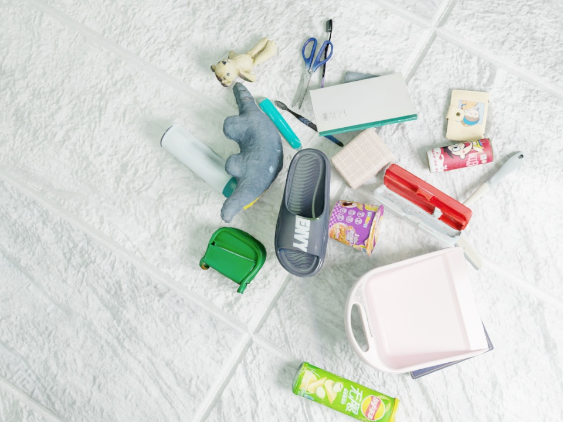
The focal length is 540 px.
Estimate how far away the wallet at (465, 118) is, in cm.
117.6
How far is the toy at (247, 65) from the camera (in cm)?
122.0
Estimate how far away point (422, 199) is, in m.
1.077
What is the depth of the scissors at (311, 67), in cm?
121.9
